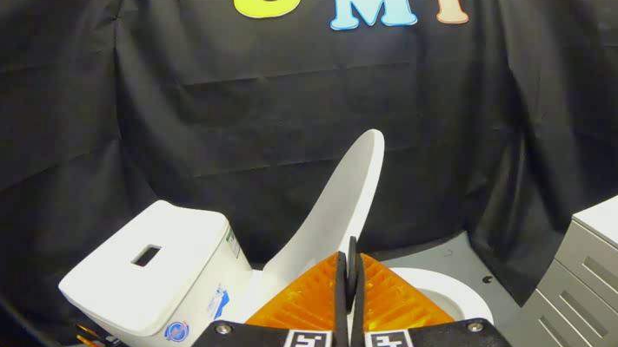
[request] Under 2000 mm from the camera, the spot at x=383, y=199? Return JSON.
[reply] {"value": true}
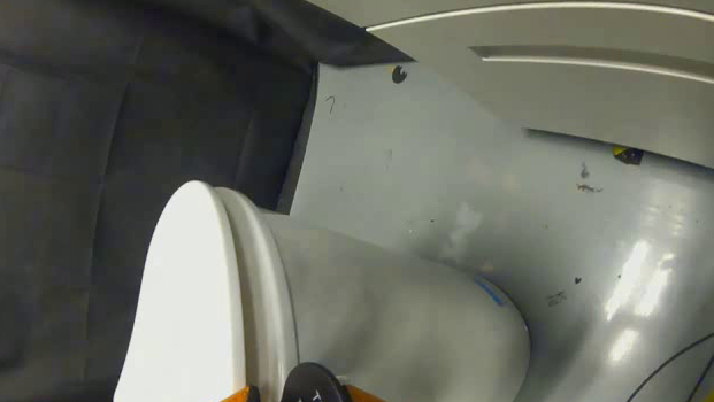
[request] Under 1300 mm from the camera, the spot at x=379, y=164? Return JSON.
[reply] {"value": true}
